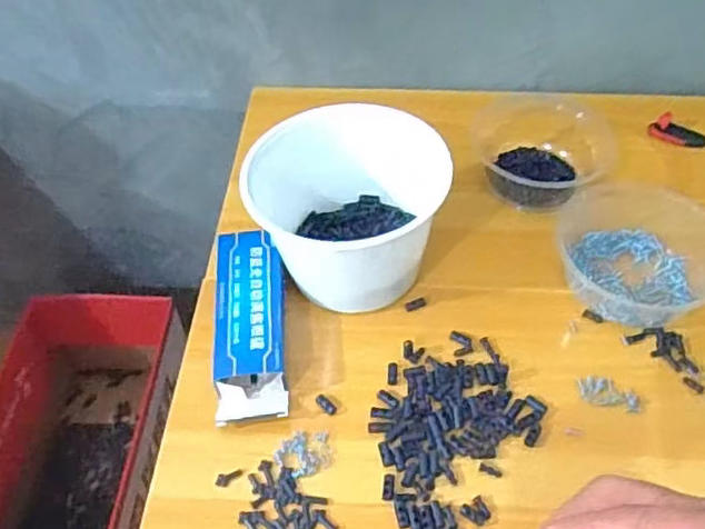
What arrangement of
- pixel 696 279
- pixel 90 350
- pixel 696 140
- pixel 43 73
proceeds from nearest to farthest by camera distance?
pixel 696 279 < pixel 696 140 < pixel 43 73 < pixel 90 350

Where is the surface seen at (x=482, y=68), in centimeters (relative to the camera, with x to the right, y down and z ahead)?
(14.2, -21.5, 76.3)

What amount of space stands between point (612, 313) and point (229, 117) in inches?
20.70

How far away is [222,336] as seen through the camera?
1.840 ft

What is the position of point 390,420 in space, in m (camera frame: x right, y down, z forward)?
(0.030, 0.121, 0.539)

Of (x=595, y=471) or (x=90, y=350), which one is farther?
(x=90, y=350)

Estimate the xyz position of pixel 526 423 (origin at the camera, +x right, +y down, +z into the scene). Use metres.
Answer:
(0.134, 0.123, 0.534)

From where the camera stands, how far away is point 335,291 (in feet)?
1.906

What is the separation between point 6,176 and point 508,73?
2.274 ft

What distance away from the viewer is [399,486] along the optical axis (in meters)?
0.507

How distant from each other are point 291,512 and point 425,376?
0.489ft

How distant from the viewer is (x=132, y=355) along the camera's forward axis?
43.93 inches

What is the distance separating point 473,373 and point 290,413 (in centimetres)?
14.9

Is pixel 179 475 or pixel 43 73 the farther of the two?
pixel 43 73

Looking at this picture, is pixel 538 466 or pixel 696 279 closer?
pixel 538 466

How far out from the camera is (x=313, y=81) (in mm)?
785

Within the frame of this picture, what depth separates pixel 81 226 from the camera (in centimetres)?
102.4

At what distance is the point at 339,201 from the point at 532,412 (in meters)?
0.260

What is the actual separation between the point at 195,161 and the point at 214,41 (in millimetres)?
192

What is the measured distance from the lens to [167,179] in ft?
3.108

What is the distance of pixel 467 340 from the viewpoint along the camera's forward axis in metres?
0.583

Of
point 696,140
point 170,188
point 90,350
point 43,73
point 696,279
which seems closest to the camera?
point 696,279

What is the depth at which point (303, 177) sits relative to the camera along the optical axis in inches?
25.14
